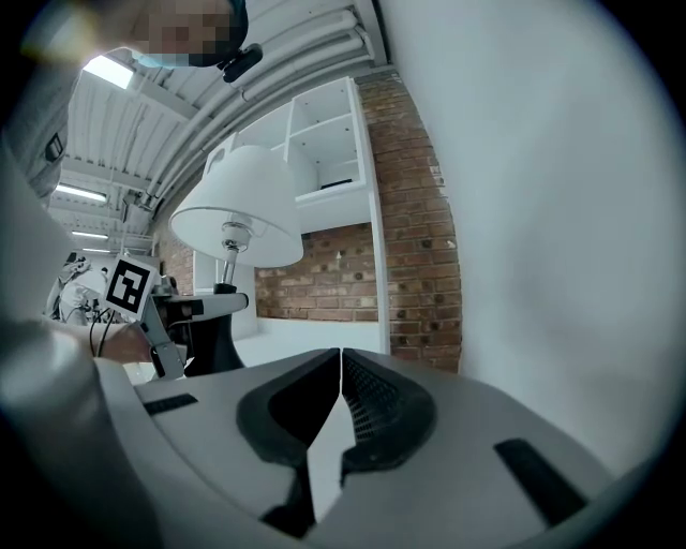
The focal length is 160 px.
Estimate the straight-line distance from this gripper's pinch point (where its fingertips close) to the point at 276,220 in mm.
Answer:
158

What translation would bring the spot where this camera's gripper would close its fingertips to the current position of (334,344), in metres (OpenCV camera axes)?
(-0.035, 0.275, 0.587)

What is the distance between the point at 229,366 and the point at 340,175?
0.807 m

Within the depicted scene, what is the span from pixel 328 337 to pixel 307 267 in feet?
1.189

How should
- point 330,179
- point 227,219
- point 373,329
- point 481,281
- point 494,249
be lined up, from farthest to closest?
1. point 330,179
2. point 373,329
3. point 481,281
4. point 494,249
5. point 227,219

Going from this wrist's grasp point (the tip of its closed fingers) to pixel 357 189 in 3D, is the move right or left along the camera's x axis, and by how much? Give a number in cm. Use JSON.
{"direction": "right", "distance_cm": 4.4}

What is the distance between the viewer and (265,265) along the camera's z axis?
32.2 centimetres

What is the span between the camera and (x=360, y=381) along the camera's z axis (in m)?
0.082

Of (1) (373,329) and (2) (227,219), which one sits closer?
(2) (227,219)

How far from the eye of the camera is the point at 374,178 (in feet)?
1.737

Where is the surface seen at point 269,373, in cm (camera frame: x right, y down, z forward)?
(-3.6, 4.9, 6.7)

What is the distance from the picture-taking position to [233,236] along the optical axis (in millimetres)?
219

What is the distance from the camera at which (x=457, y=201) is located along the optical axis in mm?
533

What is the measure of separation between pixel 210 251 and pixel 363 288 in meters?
0.594

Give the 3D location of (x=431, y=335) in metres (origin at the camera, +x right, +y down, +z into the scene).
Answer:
(0.376, 0.272, 0.625)

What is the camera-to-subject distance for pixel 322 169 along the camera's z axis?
721 millimetres

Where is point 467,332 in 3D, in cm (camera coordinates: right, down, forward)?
(48.4, 23.9, 52.4)

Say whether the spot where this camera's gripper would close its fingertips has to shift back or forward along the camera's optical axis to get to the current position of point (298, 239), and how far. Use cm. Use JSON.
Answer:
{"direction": "forward", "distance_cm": 12.5}

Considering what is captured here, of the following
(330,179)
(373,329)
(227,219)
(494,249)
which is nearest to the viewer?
(227,219)

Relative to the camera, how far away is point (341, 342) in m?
0.686

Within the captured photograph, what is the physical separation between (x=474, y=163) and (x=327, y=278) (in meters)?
0.729

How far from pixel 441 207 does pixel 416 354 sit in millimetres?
660

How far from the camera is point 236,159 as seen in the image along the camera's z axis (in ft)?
0.551

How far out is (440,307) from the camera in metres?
0.620

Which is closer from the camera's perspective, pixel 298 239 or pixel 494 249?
pixel 298 239

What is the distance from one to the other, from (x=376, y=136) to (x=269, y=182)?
0.867 meters
